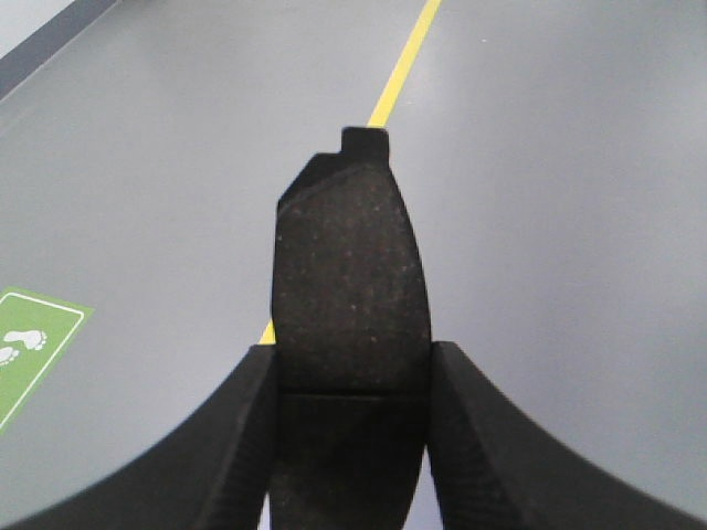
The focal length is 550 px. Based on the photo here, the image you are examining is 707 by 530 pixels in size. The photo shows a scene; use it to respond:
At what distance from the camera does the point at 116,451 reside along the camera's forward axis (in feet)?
3.739

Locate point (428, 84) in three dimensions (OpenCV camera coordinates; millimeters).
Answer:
(258, -567, 1896)

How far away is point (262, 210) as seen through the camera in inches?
61.12

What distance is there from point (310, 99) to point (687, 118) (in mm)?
1178

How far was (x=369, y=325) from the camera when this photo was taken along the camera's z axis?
0.400ft

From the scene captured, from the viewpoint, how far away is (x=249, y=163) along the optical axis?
1.703 metres

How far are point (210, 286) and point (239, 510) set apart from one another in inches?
53.18

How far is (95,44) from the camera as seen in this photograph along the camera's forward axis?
7.664 feet

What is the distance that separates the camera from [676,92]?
171.3cm

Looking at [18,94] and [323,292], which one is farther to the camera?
[18,94]

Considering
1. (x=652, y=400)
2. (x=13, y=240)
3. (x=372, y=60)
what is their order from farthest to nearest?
(x=372, y=60), (x=13, y=240), (x=652, y=400)

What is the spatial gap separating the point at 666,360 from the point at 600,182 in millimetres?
542

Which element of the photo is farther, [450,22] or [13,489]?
[450,22]

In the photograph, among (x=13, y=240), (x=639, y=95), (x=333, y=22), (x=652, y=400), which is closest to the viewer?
(x=652, y=400)

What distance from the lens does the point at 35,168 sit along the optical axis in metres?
1.809

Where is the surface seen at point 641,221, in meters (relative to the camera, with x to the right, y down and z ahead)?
(0.730, -0.066, 1.395)

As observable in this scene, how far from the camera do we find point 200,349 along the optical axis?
1268 mm

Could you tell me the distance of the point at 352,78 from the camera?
6.420ft

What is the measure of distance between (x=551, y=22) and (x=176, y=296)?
5.511 feet

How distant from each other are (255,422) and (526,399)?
112.0cm

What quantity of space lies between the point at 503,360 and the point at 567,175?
0.626m

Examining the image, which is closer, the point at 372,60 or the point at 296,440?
the point at 296,440

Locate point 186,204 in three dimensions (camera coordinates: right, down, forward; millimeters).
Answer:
(-493, -126, 1607)
